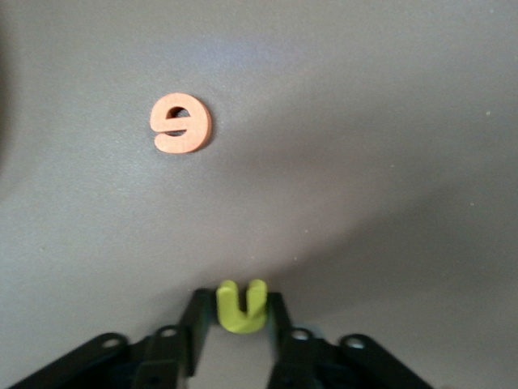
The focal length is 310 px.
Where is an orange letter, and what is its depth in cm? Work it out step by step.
Pixel: (180, 123)
Edges: (150, 123), (212, 123)
Span in pixels = 212 - 150 = 62 px
True span ~ 2.7 cm
Depth = focal length * true span / span in pixels = 310 * 2.7 / 62 = 13.5 cm
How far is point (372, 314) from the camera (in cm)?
15.5
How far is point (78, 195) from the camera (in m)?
0.151
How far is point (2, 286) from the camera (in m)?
0.161
